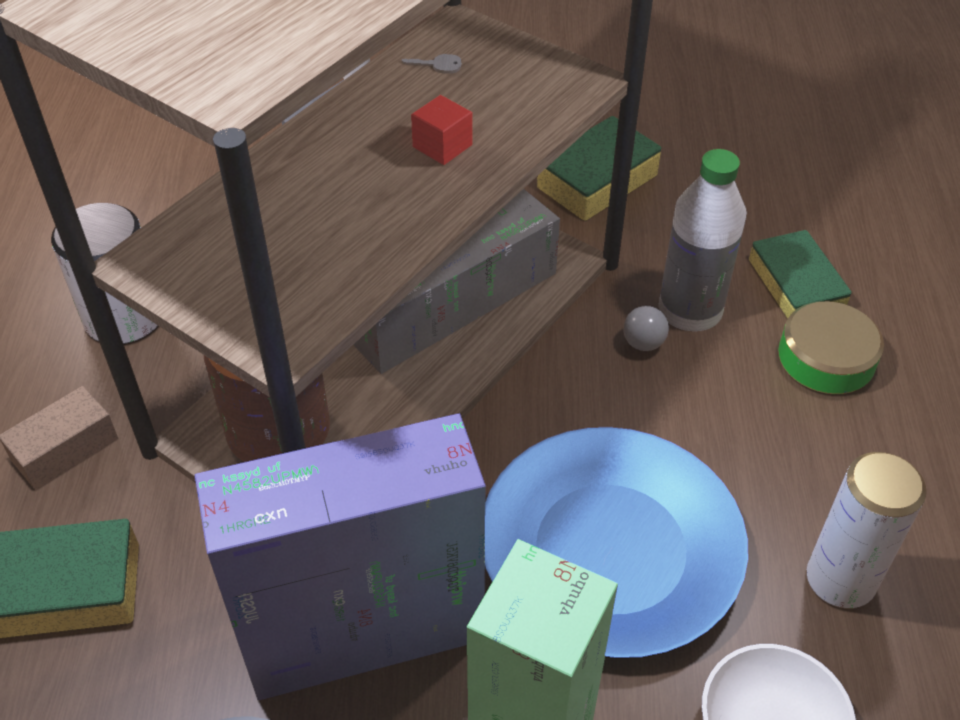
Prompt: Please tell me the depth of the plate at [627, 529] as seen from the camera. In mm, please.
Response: 904 mm

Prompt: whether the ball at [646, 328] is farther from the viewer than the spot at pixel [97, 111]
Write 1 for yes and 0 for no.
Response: 0

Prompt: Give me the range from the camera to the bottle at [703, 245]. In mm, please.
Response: 965 mm

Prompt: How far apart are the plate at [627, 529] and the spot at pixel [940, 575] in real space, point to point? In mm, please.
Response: 241 mm

